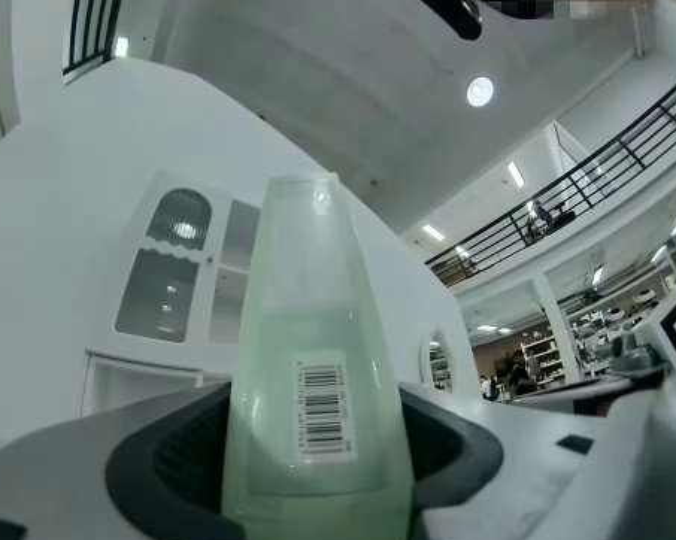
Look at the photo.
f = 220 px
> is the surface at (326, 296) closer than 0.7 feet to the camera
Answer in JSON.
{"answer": true}
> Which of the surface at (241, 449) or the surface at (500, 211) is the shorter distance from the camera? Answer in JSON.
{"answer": "surface at (241, 449)"}
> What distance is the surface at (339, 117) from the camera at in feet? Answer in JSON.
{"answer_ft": 15}
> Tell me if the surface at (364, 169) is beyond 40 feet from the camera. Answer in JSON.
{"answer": false}
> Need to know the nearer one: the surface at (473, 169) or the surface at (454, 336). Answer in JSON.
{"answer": "surface at (454, 336)"}
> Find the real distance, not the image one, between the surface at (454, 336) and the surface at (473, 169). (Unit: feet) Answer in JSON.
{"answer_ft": 16}
